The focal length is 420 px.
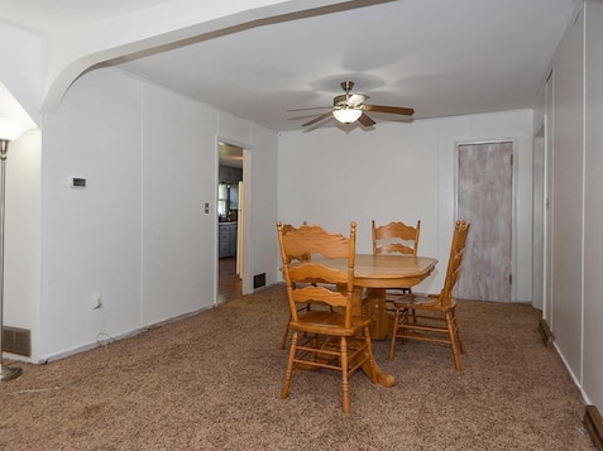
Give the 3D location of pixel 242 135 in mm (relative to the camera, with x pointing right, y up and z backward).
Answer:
(-795, 1193, -5474)

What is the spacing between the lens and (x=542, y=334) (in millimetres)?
3756

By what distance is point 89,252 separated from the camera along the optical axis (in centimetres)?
336

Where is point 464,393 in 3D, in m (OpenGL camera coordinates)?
(0.98, -1.01, -2.57)

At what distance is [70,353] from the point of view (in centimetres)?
316

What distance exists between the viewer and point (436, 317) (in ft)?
14.3

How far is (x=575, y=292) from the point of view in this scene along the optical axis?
2.70 metres

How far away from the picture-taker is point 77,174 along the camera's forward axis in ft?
10.6

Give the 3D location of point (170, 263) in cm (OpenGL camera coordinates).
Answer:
(-136, -39, -422)

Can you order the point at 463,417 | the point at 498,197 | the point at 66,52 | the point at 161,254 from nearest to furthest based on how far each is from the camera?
1. the point at 463,417
2. the point at 66,52
3. the point at 161,254
4. the point at 498,197

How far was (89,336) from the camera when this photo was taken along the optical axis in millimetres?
3365

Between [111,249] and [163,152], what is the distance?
1130 millimetres

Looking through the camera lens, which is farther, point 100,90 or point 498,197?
point 498,197

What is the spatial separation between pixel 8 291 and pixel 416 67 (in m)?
3.81

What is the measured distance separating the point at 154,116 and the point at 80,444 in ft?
9.75

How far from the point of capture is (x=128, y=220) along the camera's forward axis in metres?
3.72

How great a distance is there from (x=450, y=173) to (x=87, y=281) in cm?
443

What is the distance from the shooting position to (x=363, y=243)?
5911 mm

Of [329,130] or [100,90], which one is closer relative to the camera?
[100,90]

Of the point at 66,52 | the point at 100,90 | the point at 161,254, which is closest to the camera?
the point at 66,52

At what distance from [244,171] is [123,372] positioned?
11.2 feet

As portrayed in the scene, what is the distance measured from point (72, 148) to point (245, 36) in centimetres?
161
